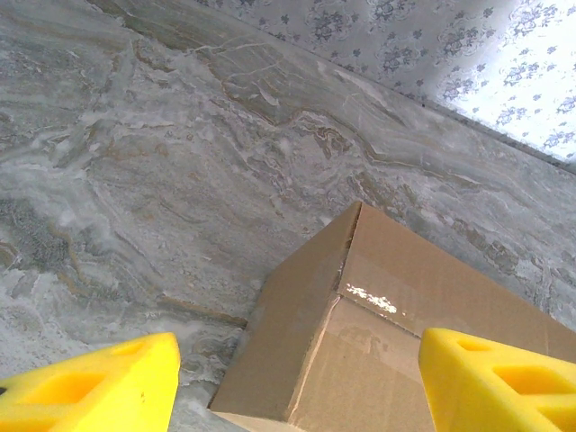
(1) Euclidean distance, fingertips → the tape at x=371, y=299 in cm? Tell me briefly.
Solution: Straight-line range from the fingertips to the tape at x=371, y=299: 10.6 centimetres.
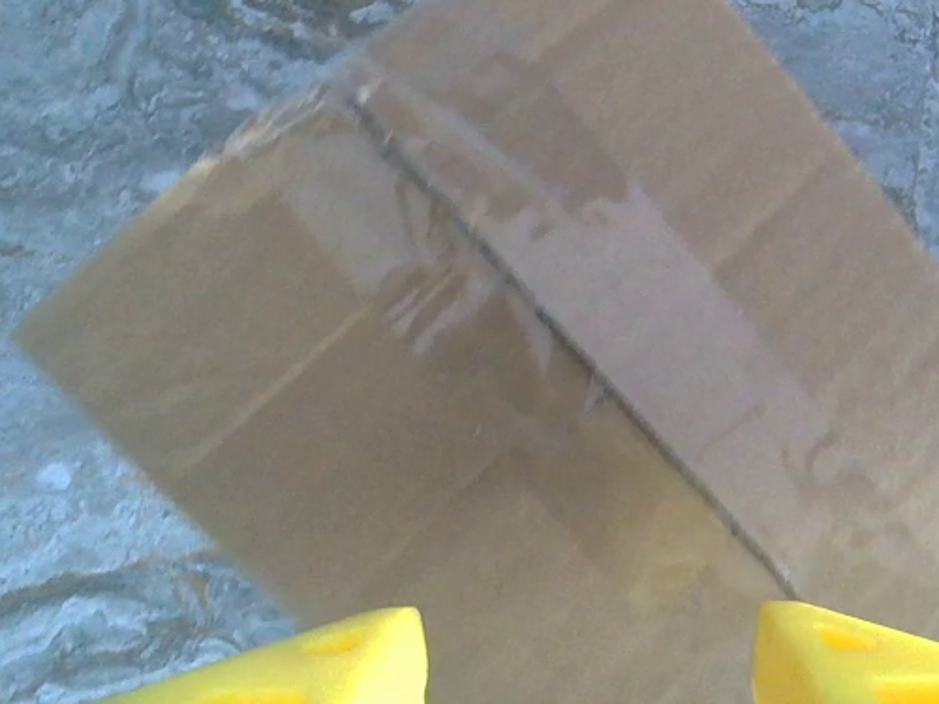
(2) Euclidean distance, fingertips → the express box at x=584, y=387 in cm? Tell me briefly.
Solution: Straight-line range from the fingertips to the express box at x=584, y=387: 4.7 centimetres.
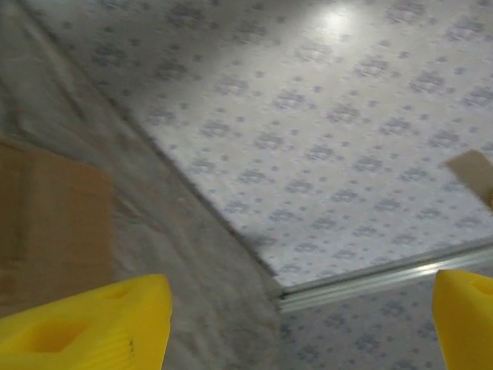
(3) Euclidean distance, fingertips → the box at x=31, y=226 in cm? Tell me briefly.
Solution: Straight-line range from the fingertips to the box at x=31, y=226: 19.9 centimetres.
